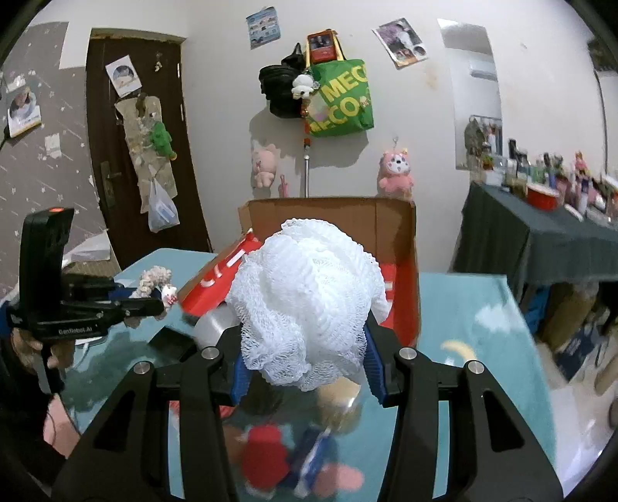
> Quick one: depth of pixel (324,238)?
11.0 centimeters.
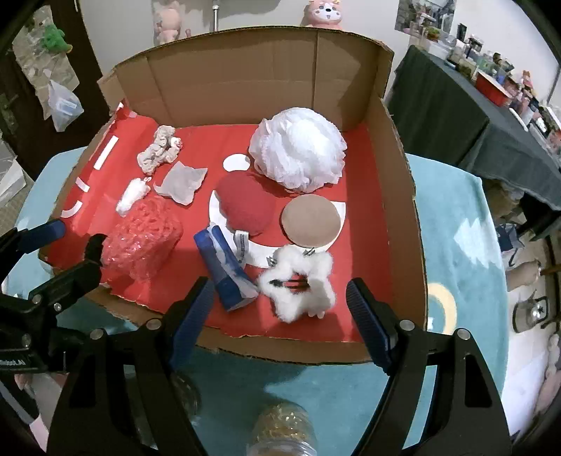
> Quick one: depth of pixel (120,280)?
16.3 centimeters.
